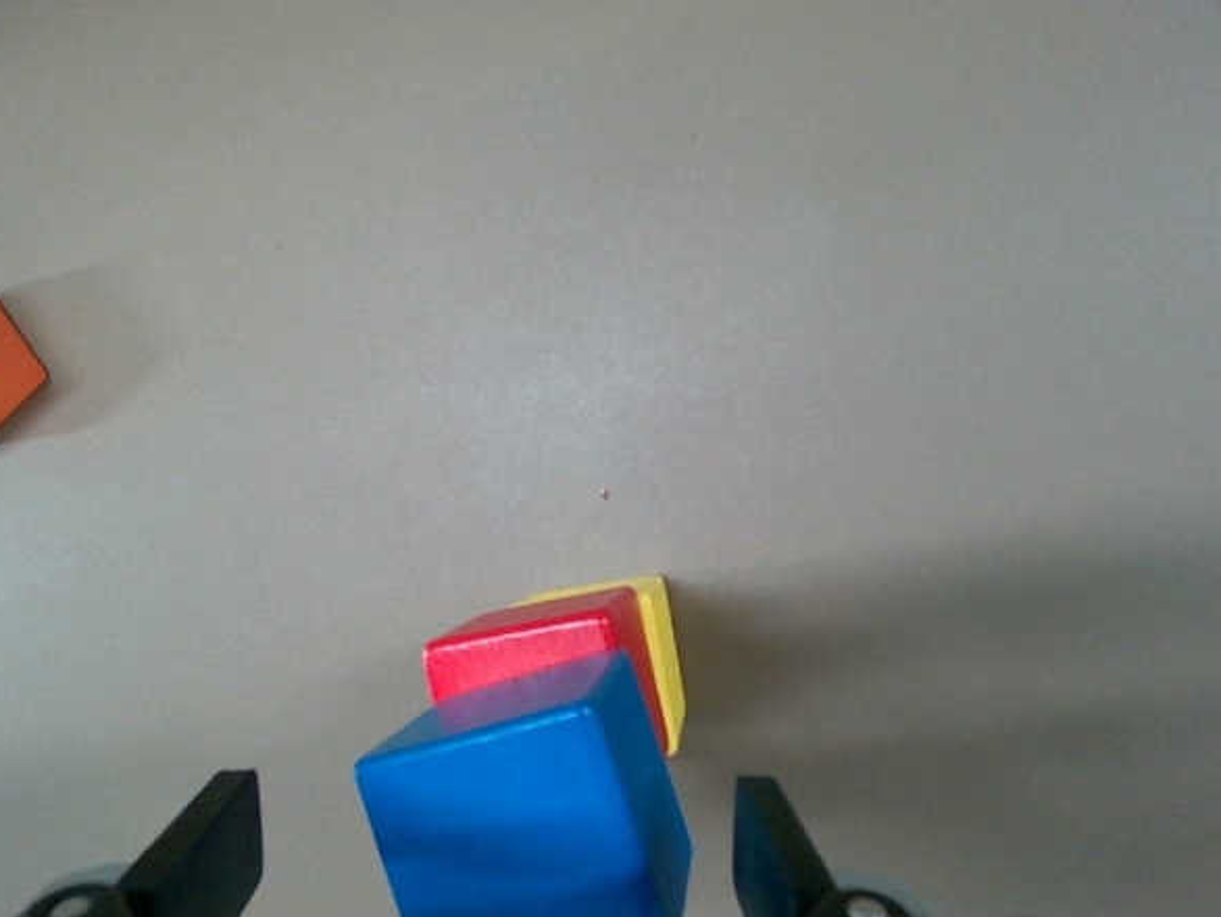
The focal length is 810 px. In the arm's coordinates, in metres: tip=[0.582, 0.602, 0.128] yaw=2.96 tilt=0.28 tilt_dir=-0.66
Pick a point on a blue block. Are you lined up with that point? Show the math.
Blue block: pixel (524, 853)
Where the gripper would land: (506, 797)
Gap right in the image ≈ 0.009 m
Gap up in the image ≈ -0.003 m
Image right, in the arm's axes = (cos(yaw), sin(yaw)) = (cos(2.96), sin(2.96)) = (-0.984, 0.181)
Image up, in the arm's axes = (-sin(yaw), cos(yaw)) = (-0.181, -0.984)
Move = gap right · image right + gap up · image up = 0.009 · (-0.984, 0.181) + (-0.003) · (-0.181, -0.984) = (-0.008, 0.005) m
New position = tip + move = (0.582, 0.602) + (-0.008, 0.005) = (0.574, 0.607) m
Distance to move = √((-0.008)² + 0.005²) = 0.009 m
Lined up (within 0.02 m)? 0.009 < 0.02, so yes
